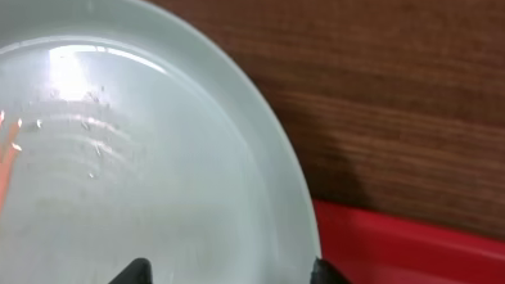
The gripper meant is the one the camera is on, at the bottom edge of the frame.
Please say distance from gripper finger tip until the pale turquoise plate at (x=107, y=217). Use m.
0.071 meters
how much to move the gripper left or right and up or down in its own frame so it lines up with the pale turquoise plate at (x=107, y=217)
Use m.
left 0.045 meters, down 0.022 meters
